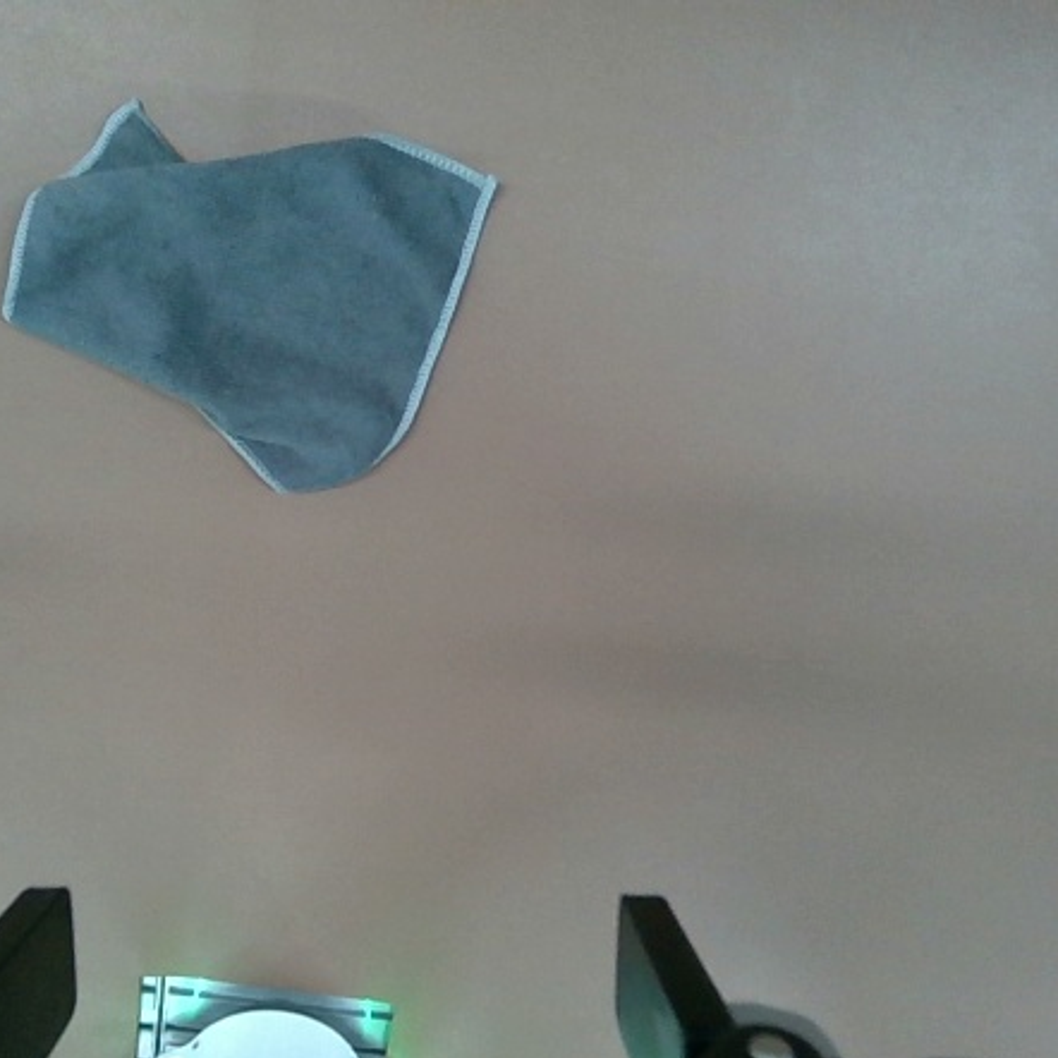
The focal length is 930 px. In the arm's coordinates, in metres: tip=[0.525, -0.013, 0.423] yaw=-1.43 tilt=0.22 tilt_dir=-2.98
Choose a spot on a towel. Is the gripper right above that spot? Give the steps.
Towel: at (278, 288)
Going straight down, the gripper lands at: (385, 448)
Gap right in the image ≈ -0.059 m
Gap up in the image ≈ 0.094 m
Image right, in the arm's axes = (cos(yaw), sin(yaw)) = (cos(-1.43), sin(-1.43)) = (0.140, -0.990)
Image up, in the arm's axes = (-sin(yaw), cos(yaw)) = (0.990, 0.140)
Move = gap right * image right + gap up * image up = -0.059 * (0.140, -0.990) + 0.094 * (0.990, 0.140) = (0.085, 0.072) m
New position = tip + move = (0.525, -0.013) + (0.085, 0.072) = (0.610, 0.059) m
Length of the move = sqrt(0.085^2 + 0.072^2) = 0.111 m
Lined up (within 0.02 m)? 0.111 >= 0.02, so no
